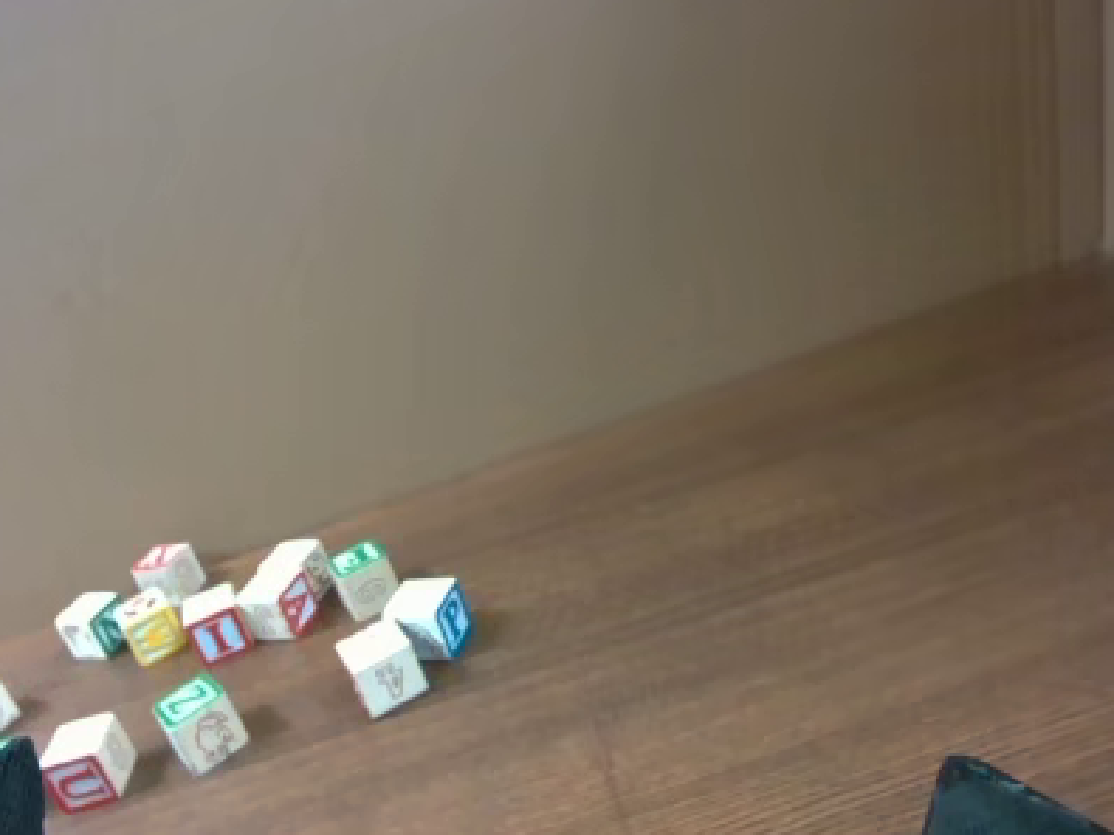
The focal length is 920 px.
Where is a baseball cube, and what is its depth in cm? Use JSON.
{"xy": [196, 715], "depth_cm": 42.7}
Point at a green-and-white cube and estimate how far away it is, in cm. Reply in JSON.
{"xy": [359, 565], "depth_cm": 50.3}
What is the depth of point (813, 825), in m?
0.309
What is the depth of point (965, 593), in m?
0.389
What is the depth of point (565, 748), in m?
0.376
